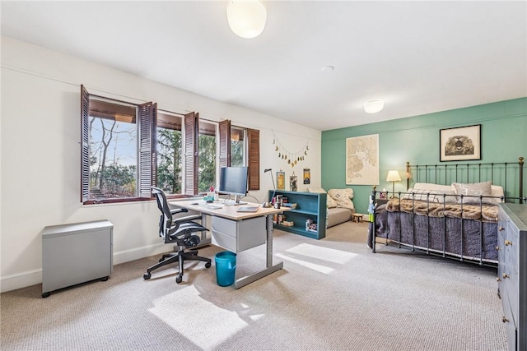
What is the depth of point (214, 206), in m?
2.902
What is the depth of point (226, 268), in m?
2.326
